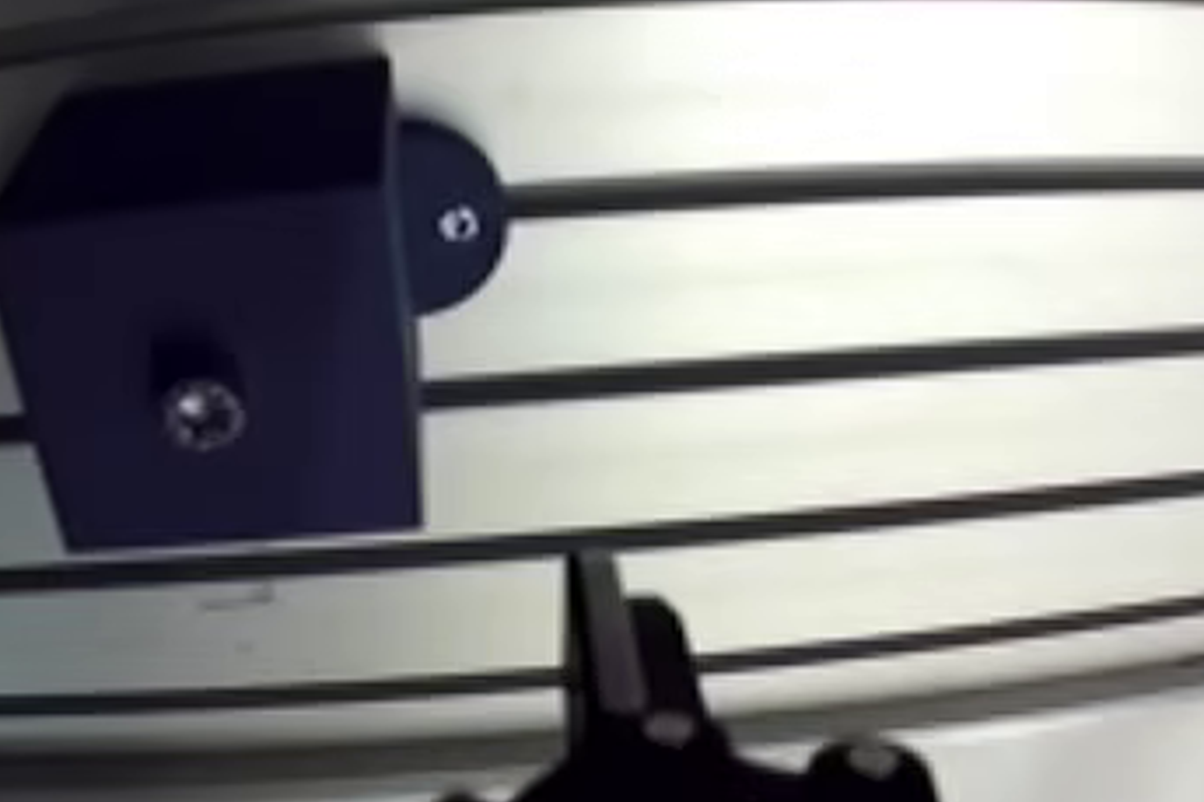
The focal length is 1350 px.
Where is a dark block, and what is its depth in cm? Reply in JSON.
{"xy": [187, 232], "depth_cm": 22.9}
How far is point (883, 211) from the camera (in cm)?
30.6
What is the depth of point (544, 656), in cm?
38.2
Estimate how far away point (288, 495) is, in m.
0.260
